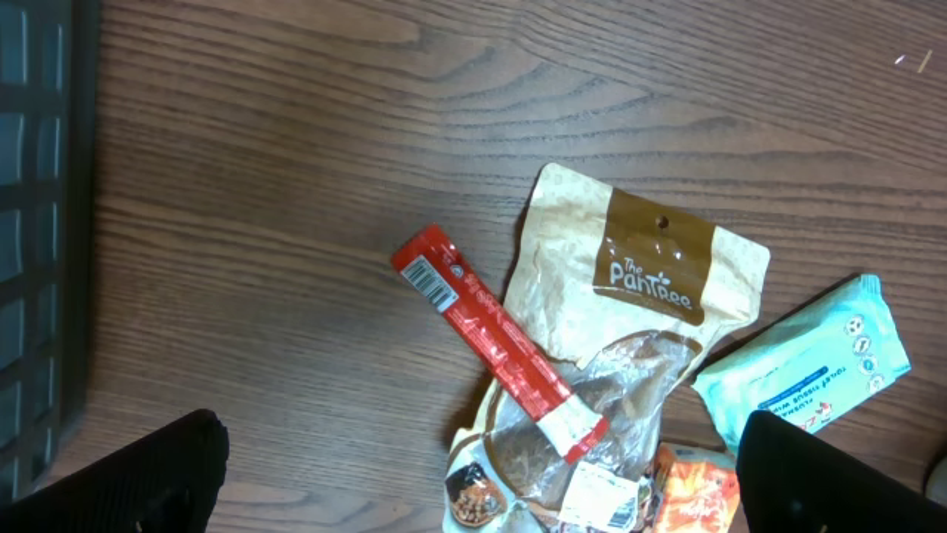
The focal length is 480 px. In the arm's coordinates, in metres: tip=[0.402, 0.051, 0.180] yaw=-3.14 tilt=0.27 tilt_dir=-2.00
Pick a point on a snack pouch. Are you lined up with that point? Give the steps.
Snack pouch: pixel (637, 283)
Going straight down, the gripper lands at: (437, 261)
Offset right in the picture ≈ 0.109 m
Offset up in the picture ≈ -0.010 m
Picture right, in the arm's axes = (cos(yaw), sin(yaw)) = (cos(-3.14), sin(-3.14)) = (-1.000, -0.002)
Picture up, in the arm's axes = (-sin(yaw), cos(yaw)) = (0.002, -1.000)
Move = offset right * picture right + offset up * picture up = 0.109 * (-1.000, -0.002) + (-0.010) * (0.002, -1.000) = (-0.109, 0.010) m
New position = tip + move = (0.402, 0.051) + (-0.109, 0.010) = (0.293, 0.061) m
Length of the move = sqrt((-0.109)^2 + 0.010^2) = 0.109 m
Lined up (within 0.02 m)? 0.109 >= 0.02, so no
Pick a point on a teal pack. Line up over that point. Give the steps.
Teal pack: pixel (826, 357)
Going straight down, the gripper lands at: (437, 261)
Offset right in the picture ≈ 0.237 m
Offset up in the picture ≈ -0.060 m
Picture right, in the arm's axes = (cos(yaw), sin(yaw)) = (cos(-3.14), sin(-3.14)) = (-1.000, -0.002)
Picture up, in the arm's axes = (-sin(yaw), cos(yaw)) = (0.002, -1.000)
Move = offset right * picture right + offset up * picture up = 0.237 * (-1.000, -0.002) + (-0.060) * (0.002, -1.000) = (-0.237, 0.060) m
New position = tip + move = (0.402, 0.051) + (-0.237, 0.060) = (0.165, 0.111) m
Length of the move = sqrt((-0.237)^2 + 0.060^2) = 0.244 m
Already lined up (within 0.02 m)? 0.244 >= 0.02, so no
